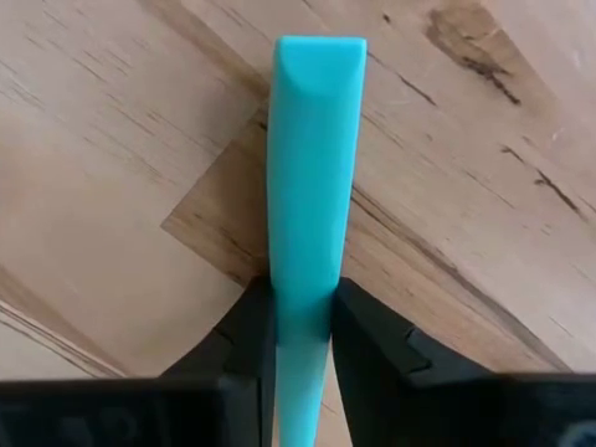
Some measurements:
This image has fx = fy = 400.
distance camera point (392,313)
roughly 84 millimetres
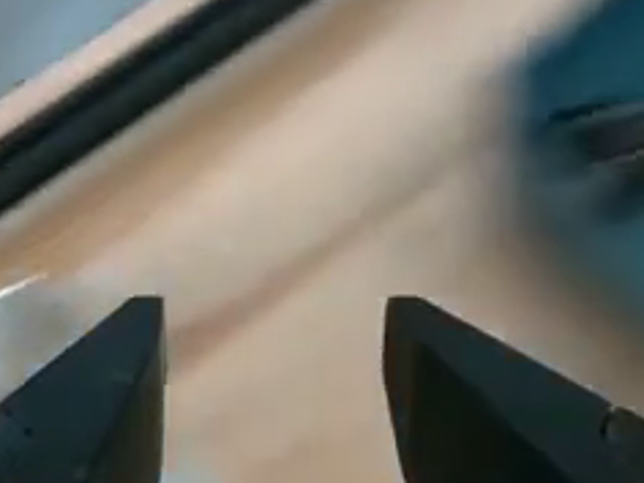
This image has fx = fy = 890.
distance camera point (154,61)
roughly 349 millimetres
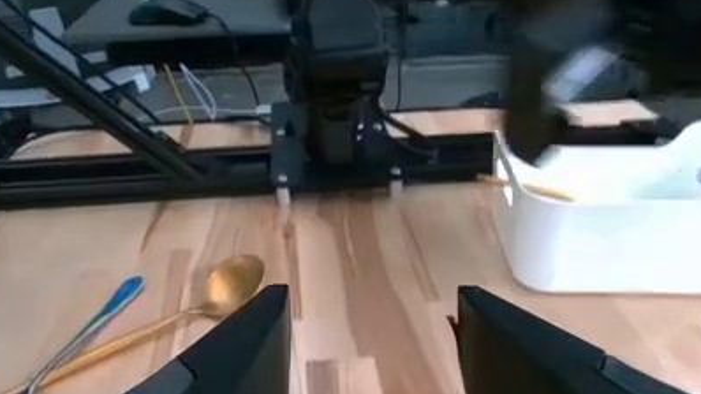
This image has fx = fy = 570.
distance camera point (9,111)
roughly 1658 millimetres
